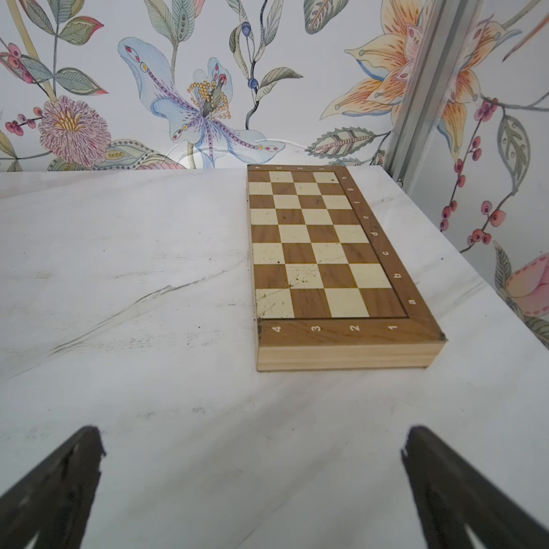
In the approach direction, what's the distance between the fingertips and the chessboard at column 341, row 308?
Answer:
5 in
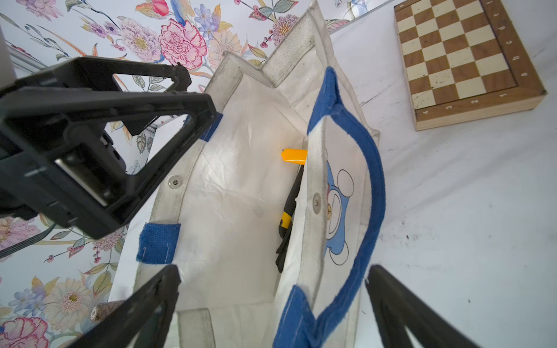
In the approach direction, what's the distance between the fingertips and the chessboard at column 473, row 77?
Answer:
9 in
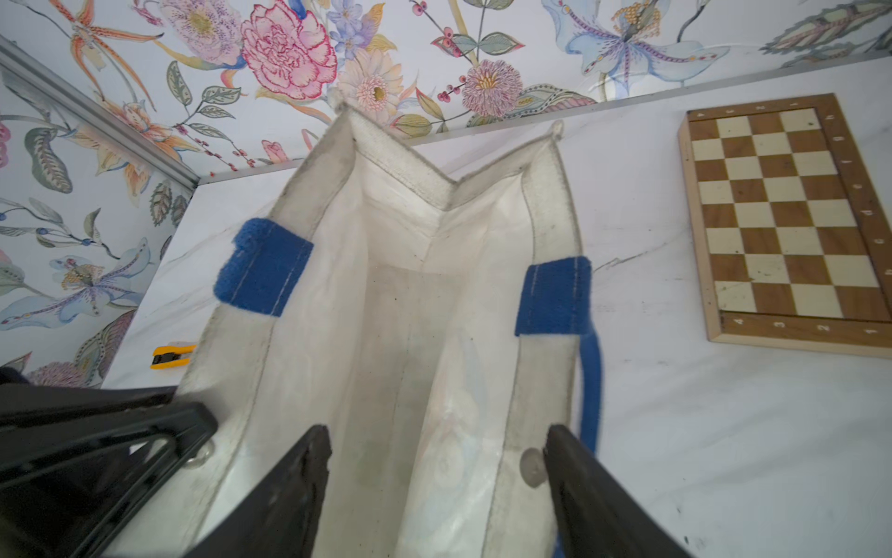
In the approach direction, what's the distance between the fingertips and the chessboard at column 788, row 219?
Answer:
8 in
